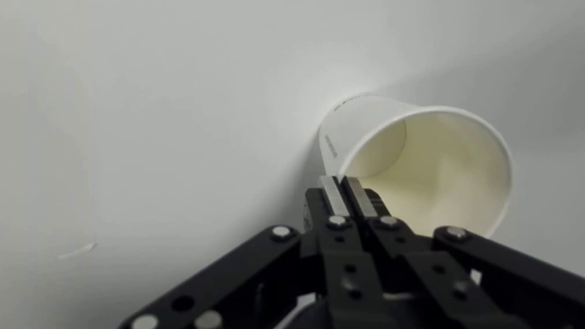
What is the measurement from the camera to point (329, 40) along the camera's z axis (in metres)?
0.232

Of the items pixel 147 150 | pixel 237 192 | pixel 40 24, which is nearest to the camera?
pixel 40 24

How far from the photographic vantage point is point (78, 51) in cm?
20.7

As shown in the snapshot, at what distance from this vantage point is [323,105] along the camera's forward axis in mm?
247

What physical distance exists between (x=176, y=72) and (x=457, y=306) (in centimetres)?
18.9

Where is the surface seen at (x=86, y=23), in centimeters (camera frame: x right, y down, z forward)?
(-11.1, -7.6, 20.3)

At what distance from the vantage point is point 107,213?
9.76 inches

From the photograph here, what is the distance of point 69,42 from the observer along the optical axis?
0.672 ft

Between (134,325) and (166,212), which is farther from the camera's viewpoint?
(166,212)

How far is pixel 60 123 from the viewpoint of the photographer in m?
0.220

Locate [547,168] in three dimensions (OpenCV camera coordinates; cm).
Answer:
(18.2, 0.2, 29.8)

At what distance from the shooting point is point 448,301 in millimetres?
88

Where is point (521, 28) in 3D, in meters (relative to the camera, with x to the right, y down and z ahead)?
(0.140, -0.084, 0.252)

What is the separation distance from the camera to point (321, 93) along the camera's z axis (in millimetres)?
244

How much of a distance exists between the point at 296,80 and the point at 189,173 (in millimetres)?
89

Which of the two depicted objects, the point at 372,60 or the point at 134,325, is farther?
the point at 372,60

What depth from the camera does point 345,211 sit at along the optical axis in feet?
0.452

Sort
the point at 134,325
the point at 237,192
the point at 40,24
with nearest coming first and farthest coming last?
the point at 134,325, the point at 40,24, the point at 237,192

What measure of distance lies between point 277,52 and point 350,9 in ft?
0.158

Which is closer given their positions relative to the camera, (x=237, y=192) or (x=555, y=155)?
(x=237, y=192)

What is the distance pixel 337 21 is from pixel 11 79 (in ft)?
0.611

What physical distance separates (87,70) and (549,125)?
300mm

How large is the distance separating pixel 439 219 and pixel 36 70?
23.6cm
